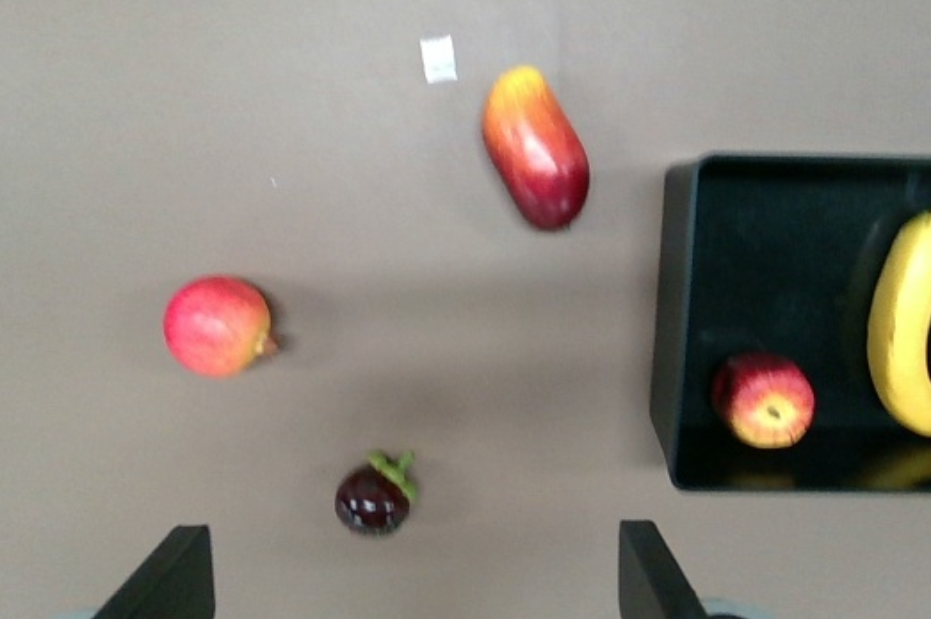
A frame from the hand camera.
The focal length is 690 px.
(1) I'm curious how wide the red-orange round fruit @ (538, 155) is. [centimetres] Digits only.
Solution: 6.1
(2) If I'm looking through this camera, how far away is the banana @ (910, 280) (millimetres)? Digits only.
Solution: 524
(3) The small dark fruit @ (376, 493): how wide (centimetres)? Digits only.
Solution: 6.3
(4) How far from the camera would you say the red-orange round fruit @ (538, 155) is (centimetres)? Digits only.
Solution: 48.7
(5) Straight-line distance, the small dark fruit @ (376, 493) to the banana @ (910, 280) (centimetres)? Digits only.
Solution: 44.6
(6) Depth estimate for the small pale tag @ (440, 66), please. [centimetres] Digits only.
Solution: 52.8
